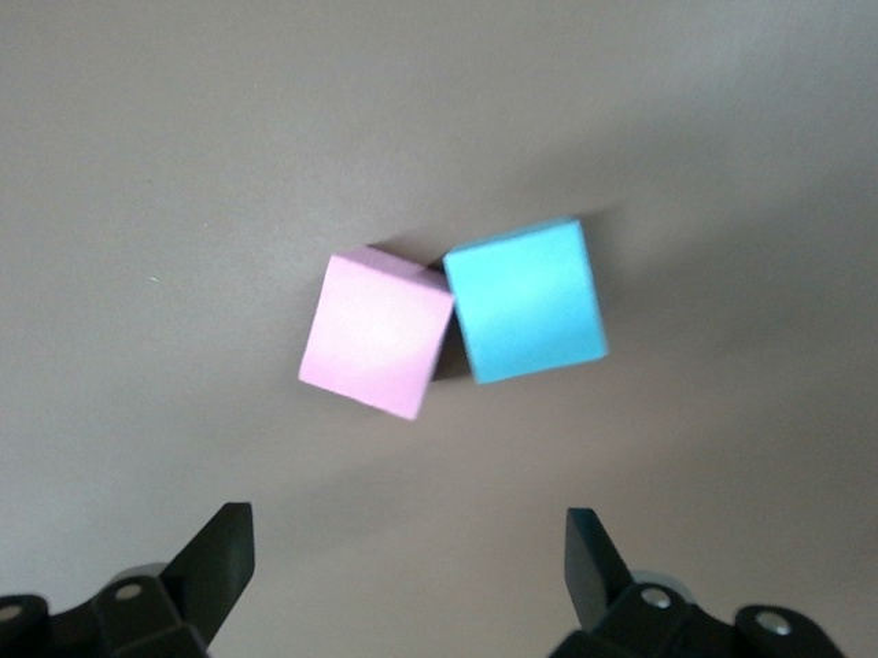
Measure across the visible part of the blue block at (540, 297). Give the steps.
Physical size: about 6.0 cm
Endpoints: (459, 318), (593, 284)
Apparent size = sqrt((593 - 459)^2 + (318 - 284)^2) = 138 px
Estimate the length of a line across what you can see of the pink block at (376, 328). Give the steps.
Physical size: about 5.9 cm
Endpoints: (318, 309), (439, 349)
Apparent size = sqrt((439 - 318)^2 + (349 - 309)^2) = 127 px
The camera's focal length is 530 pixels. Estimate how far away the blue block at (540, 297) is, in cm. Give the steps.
Depth = focal length * physical size / apparent size = 530 * 6.0 / 138 = 23.0 cm
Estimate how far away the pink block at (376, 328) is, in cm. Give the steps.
Depth = focal length * physical size / apparent size = 530 * 5.9 / 127 = 24.6 cm
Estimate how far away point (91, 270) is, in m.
0.315
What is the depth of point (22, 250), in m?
0.316
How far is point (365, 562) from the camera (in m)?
0.345
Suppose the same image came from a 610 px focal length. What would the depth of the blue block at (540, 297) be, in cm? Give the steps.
Depth = focal length * physical size / apparent size = 610 * 6.0 / 138 = 26.5 cm
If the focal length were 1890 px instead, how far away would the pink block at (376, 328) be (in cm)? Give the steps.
Depth = focal length * physical size / apparent size = 1890 * 5.9 / 127 = 87.8 cm
